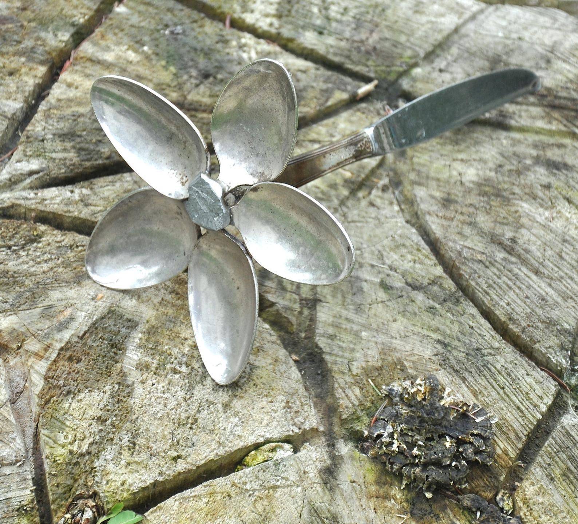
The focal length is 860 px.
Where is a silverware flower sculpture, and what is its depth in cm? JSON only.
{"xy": [244, 194], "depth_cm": 45.8}
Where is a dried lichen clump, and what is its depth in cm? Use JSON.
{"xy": [429, 435], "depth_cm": 43.0}
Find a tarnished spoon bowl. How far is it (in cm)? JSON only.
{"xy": [255, 124], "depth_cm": 46.3}
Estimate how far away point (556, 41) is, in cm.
63.6
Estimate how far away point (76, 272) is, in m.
0.468
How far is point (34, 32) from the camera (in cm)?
55.1
